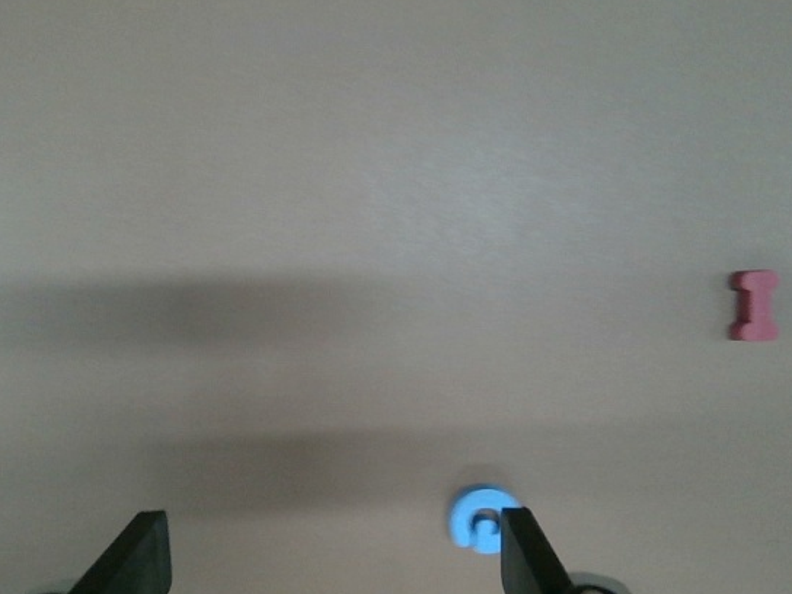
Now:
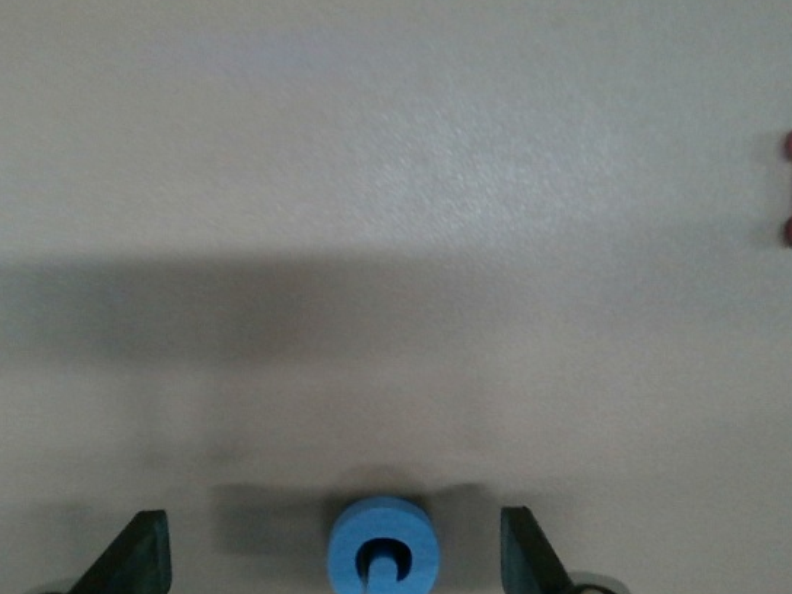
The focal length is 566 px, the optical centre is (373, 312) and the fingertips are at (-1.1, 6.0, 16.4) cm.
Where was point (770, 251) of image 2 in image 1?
[719, 340]
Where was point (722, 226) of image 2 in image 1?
[685, 320]
